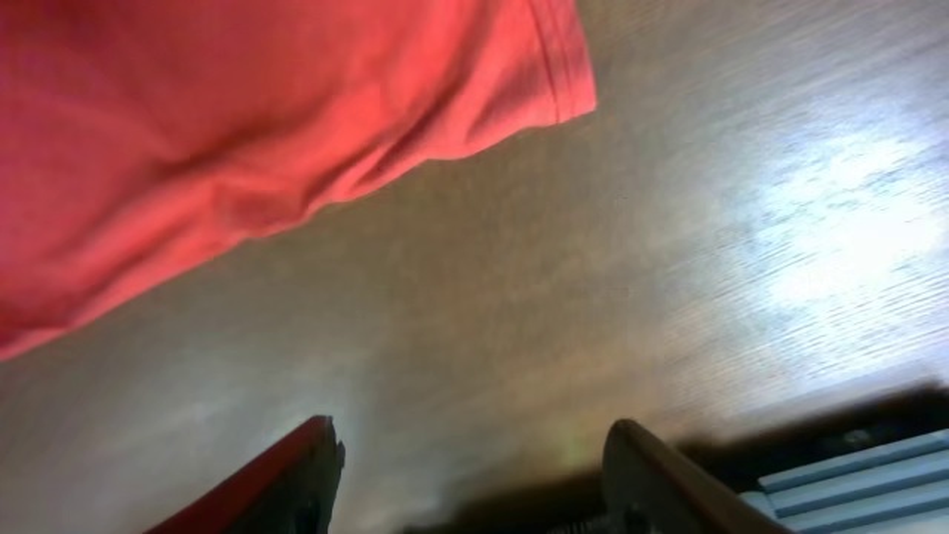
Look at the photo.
Would the red fabric at (205, 116) remain out ahead of the end effector after it moves 30cm forward? No
Which direction and how far sideways to align the fingertips with the red fabric at (205, 116)? Left 12cm
What's the image-vertical offset of the red fabric at (205, 116) from the gripper's line in the wrist camera? Up 4cm
